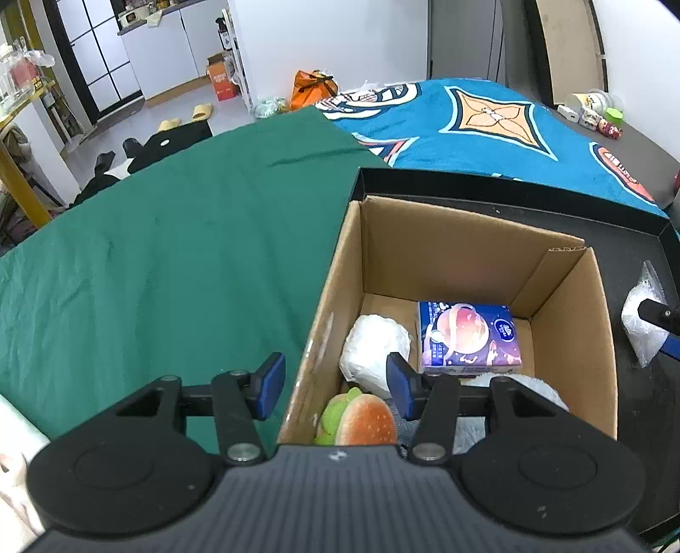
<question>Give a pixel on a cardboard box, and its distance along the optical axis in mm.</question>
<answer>(565, 348), 144 mm</answer>
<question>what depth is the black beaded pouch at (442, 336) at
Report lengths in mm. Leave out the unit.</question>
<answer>not in the image</answer>
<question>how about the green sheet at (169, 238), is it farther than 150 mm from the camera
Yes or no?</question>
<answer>yes</answer>
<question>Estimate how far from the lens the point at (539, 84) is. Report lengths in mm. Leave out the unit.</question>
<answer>479</answer>
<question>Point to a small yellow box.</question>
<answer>not in the image</answer>
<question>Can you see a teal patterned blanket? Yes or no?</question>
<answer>yes</answer>
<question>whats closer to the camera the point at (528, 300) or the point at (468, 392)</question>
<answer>point at (468, 392)</answer>
